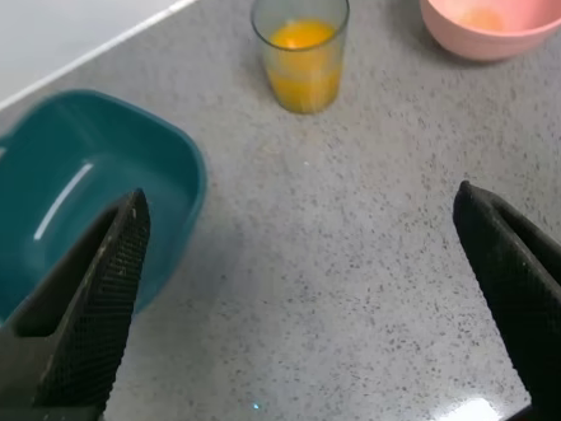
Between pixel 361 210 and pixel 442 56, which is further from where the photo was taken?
pixel 442 56

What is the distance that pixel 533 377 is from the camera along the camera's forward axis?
8.8 centimetres

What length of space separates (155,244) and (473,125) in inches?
13.40

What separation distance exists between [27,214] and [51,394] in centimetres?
41.0

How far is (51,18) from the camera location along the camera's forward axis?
1.469ft

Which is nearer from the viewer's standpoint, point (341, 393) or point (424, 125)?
point (341, 393)

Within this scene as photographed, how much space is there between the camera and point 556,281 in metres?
0.089

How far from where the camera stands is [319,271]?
15.15 inches

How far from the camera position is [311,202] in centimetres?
40.8

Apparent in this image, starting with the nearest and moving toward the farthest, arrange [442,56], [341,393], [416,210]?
[341,393]
[416,210]
[442,56]

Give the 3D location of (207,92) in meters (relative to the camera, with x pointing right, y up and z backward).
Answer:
(-0.083, 0.134, -0.466)

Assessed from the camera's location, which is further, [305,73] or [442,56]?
[442,56]

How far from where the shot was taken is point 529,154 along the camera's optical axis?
40.0 cm

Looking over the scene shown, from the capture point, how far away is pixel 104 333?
8.7cm

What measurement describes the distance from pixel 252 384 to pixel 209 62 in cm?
35.2

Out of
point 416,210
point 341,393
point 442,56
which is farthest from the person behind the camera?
point 442,56

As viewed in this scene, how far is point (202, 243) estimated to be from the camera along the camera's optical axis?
1.335 ft

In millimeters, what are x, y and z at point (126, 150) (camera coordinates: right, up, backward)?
(-163, 63, -430)

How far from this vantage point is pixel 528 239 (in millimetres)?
97

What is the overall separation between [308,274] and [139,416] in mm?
198

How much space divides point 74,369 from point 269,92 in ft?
1.362

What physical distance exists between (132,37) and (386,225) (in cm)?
38.2

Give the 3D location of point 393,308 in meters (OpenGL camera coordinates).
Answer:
(0.100, -0.087, -0.367)
